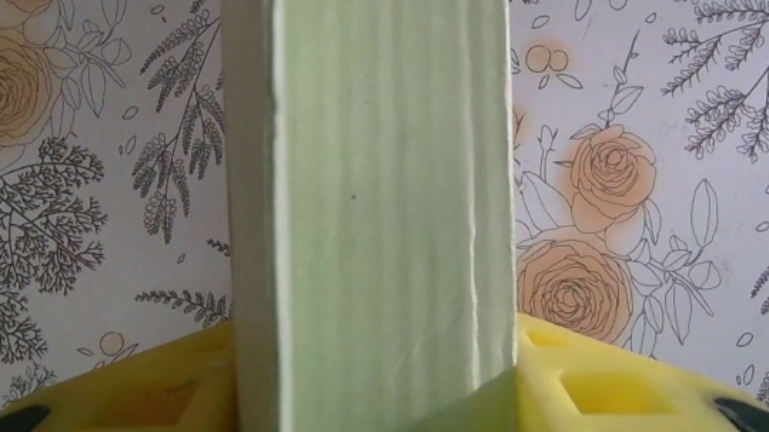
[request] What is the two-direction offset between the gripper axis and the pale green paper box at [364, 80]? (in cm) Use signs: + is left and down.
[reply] 0.2, -4.8
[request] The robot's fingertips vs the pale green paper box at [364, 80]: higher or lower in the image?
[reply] lower
